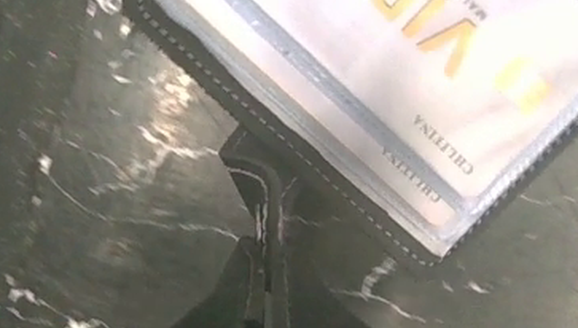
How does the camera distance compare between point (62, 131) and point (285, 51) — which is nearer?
point (285, 51)

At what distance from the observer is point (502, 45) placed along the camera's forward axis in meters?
0.154

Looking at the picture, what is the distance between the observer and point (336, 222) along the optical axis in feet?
0.585

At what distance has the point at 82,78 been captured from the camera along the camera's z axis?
0.582 ft

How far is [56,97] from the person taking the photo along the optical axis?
0.595ft

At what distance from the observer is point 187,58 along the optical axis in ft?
0.542

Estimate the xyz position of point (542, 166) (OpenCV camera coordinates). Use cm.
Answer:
(6.2, 0.1, 17.0)

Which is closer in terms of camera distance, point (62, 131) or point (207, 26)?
point (207, 26)

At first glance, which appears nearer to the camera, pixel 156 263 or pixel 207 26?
pixel 207 26

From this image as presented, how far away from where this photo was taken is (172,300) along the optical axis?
0.613 ft

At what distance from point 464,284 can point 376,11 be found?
0.074m

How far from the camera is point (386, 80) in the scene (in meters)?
0.157

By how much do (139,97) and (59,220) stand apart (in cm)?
4.1

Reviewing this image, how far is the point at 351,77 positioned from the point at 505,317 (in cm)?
7.6

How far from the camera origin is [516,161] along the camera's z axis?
158mm

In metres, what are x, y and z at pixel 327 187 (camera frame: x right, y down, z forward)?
(0.009, 0.006, 0.170)

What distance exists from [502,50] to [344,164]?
0.143 feet

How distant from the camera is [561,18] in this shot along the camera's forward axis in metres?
0.152

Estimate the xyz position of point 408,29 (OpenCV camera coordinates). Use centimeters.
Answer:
(2.7, -3.0, 15.5)

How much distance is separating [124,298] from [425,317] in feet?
0.266

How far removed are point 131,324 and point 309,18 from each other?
97mm
